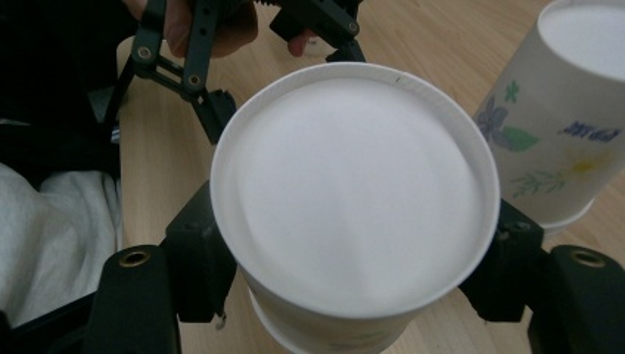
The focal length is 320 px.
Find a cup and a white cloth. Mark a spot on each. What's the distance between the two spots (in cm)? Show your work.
Cup: at (354, 185), depth ~ 7.4 cm
White cloth: at (59, 220), depth ~ 24.1 cm
Offset across the image ~ 20.3 cm
Depth offset = 24.1 - 7.4 = 16.7 cm
Straight-line distance = sqrt(offset across the image**2 + depth offset**2) = sqrt(20.3**2 + 16.7**2) = 26.3 cm
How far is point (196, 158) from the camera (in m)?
0.32
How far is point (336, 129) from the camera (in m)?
0.08
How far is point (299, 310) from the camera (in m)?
0.06
